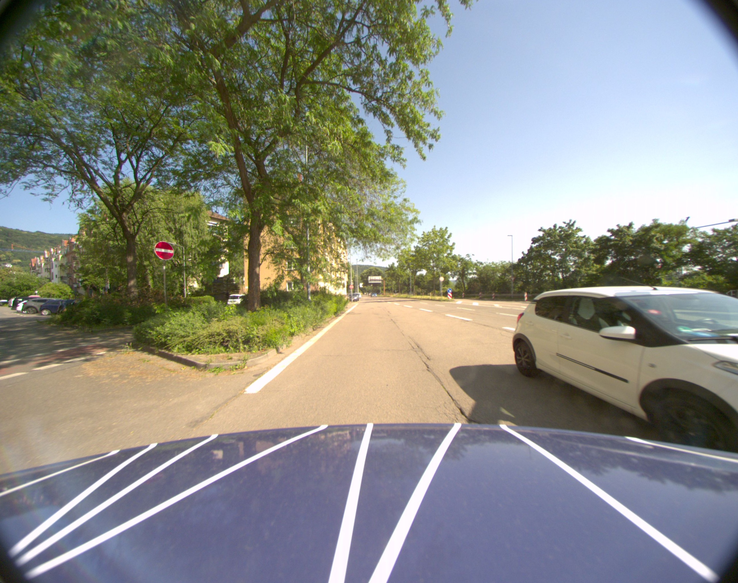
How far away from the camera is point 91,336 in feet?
32.6

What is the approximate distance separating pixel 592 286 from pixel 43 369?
40632 mm

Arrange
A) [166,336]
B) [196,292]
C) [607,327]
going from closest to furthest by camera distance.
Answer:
[607,327], [166,336], [196,292]

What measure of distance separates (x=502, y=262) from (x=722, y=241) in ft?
110

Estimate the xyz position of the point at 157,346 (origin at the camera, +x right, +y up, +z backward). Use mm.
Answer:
(-5409, -1337, -6597)

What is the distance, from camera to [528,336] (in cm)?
415

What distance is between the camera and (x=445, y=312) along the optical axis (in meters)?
18.7

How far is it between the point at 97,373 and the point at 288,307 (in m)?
6.21

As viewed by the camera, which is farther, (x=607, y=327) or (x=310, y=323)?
(x=310, y=323)

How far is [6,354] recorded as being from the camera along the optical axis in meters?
7.67

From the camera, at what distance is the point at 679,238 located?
24.3 meters

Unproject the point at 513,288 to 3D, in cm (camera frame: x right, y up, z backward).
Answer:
(2497, 97, -4514)

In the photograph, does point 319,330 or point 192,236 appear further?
point 192,236

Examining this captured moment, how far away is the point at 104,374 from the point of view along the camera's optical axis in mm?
5539

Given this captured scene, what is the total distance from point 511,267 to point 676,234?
21.8 meters

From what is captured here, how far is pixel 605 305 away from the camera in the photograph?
3218mm

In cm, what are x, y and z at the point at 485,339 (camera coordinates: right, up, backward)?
(374, -147, -843)

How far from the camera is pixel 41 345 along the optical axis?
8.86 meters

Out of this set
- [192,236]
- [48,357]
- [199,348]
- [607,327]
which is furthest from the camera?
[192,236]

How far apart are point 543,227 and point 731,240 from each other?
1936 centimetres

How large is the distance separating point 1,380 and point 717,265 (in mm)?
37318

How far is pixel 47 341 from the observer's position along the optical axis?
9436 millimetres

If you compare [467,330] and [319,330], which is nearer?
[467,330]
